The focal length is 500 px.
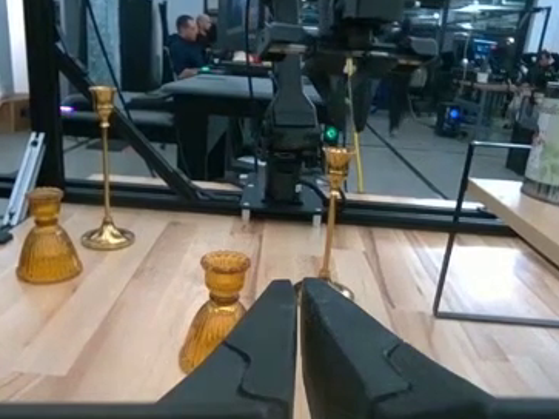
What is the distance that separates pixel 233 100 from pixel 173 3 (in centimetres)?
479.5

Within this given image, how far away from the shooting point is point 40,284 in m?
0.510

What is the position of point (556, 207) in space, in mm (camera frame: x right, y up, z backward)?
(214, 2, -398)

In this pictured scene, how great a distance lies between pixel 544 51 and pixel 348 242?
5369mm

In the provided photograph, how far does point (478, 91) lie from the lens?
5.560m

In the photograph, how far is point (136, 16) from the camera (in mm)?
5176

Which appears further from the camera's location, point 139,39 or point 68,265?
point 139,39

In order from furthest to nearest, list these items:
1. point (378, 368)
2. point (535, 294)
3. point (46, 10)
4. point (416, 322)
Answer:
point (46, 10) > point (535, 294) > point (416, 322) > point (378, 368)

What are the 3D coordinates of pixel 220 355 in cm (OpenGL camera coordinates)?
(-0.8, -2.0, -6.9)

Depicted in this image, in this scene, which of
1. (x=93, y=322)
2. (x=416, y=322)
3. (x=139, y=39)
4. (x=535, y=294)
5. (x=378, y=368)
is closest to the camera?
(x=378, y=368)

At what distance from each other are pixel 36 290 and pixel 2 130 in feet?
17.207

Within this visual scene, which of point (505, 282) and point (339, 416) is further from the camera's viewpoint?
point (505, 282)

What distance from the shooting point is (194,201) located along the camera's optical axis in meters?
0.764

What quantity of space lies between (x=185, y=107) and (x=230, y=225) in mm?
578

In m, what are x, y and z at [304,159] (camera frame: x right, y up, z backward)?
(0.035, 0.075, -0.755)

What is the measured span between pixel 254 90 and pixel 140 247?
672mm

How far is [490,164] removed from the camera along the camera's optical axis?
554.4 cm

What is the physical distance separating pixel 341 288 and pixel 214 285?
0.719ft

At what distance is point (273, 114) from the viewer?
72.0cm

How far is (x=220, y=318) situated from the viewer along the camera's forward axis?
15.39 inches

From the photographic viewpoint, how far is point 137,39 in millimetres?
5247

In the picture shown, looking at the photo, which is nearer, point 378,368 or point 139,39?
point 378,368

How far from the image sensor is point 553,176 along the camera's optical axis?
404mm
